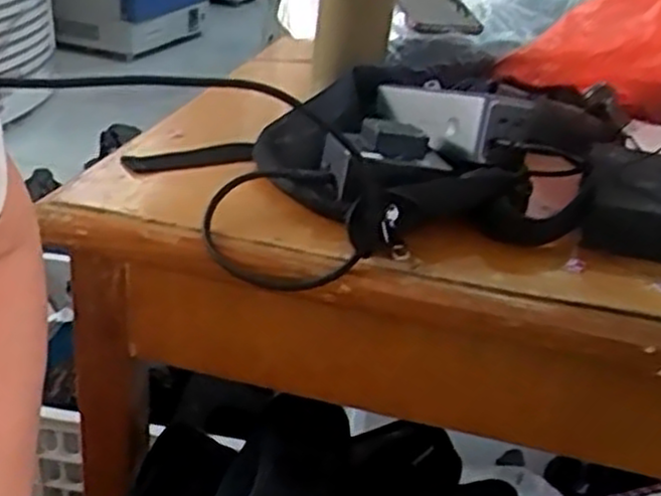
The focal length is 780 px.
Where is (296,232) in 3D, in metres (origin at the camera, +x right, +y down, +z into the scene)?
(-0.023, -0.008, 0.503)

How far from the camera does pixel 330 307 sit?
0.48m

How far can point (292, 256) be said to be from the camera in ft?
1.58

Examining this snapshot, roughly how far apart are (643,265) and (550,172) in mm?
105

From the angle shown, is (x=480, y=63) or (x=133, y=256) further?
(x=480, y=63)

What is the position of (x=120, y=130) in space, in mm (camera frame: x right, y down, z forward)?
(-504, -276, 1865)

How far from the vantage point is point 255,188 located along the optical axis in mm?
546

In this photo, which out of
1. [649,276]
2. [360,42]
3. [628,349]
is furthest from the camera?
[360,42]

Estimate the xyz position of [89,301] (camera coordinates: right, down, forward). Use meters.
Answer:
(-0.175, 0.039, 0.550)

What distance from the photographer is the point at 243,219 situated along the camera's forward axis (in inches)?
20.19

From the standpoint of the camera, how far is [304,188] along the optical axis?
1.748ft

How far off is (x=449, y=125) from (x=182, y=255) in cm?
22.2

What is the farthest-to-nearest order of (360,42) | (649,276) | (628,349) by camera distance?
(360,42), (649,276), (628,349)

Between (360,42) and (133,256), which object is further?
(360,42)

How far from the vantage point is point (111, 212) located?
0.50 meters

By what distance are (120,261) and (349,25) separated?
0.34 metres

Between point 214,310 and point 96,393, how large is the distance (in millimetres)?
157

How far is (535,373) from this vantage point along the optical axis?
48.3cm

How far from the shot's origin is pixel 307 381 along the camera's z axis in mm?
529

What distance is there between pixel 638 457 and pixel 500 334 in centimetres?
13.0

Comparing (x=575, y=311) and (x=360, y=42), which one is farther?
(x=360, y=42)

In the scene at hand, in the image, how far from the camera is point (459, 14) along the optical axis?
94.5 cm

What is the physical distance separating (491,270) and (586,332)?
0.07 m
